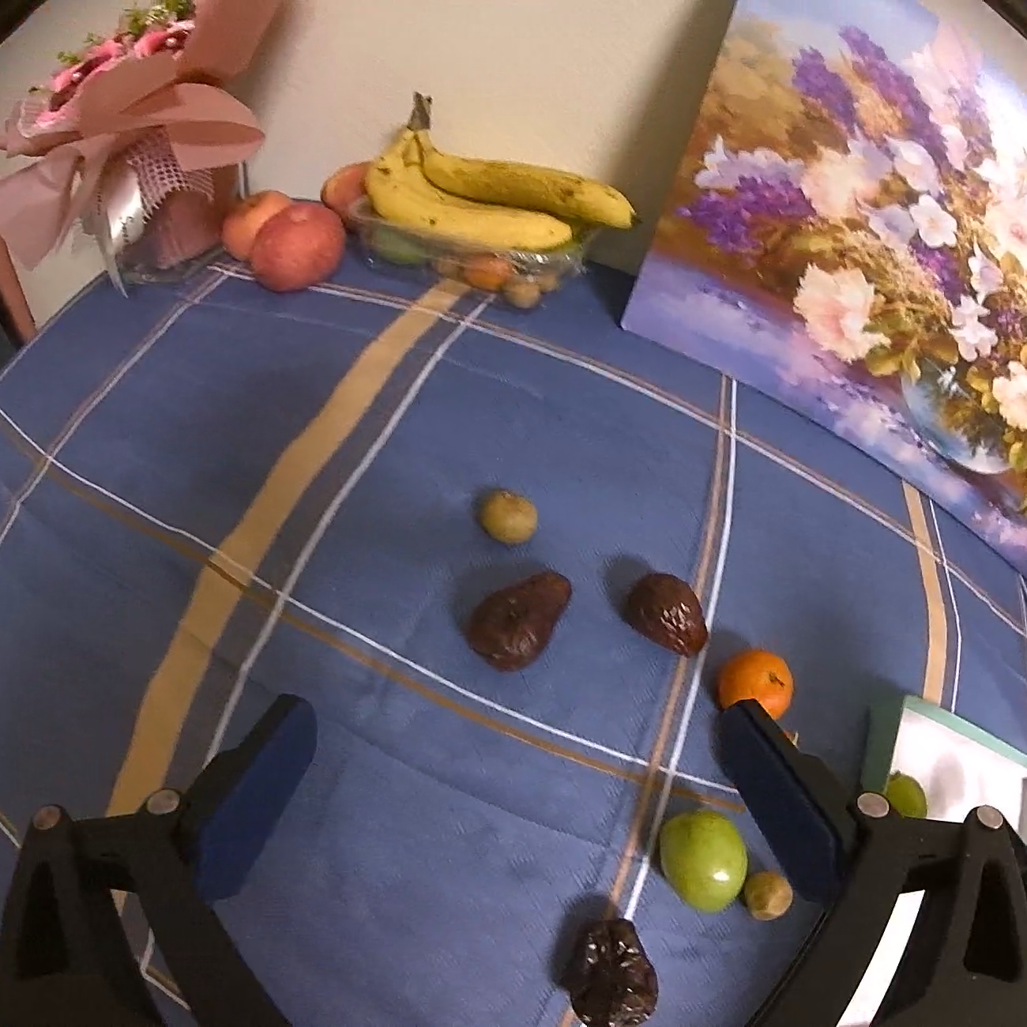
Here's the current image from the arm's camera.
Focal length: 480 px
Would pushing the green fruit @ (701, 847) to the left, as seen from the camera, move it toward the small yellow fruit @ (507, 515)? Answer: yes
Rotate the picture so its right edge becomes the top. Is the small yellow fruit @ (507, 515) now below or above the green fruit @ (701, 847)? Answer: below
